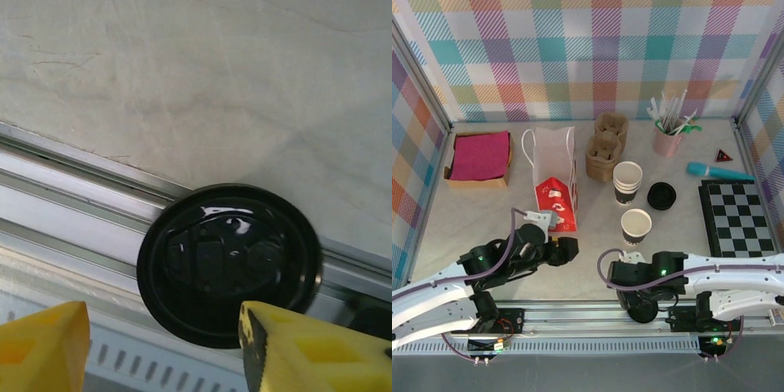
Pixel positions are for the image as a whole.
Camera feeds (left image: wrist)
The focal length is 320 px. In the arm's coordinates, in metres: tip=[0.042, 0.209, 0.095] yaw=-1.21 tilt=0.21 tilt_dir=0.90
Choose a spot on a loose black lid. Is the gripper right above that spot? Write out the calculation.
Loose black lid: pixel (228, 266)
Where the gripper would land: (178, 230)
Gap right in the image ≈ 0.027 m
Gap up in the image ≈ -0.024 m
Image right, in the arm's axes = (cos(yaw), sin(yaw)) = (cos(-1.21), sin(-1.21)) = (0.353, -0.936)
Image up, in the arm's axes = (-sin(yaw), cos(yaw)) = (0.936, 0.353)
Move = gap right · image right + gap up · image up = 0.027 · (0.353, -0.936) + (-0.024) · (0.936, 0.353) = (-0.013, -0.034) m
Target = tip + move = (0.042, 0.209) + (-0.013, -0.034) = (0.029, 0.175) m
Distance to move = √((-0.013)² + (-0.034)²) = 0.036 m
Lined up (within 0.02 m)? 0.036 ≥ 0.02, so no
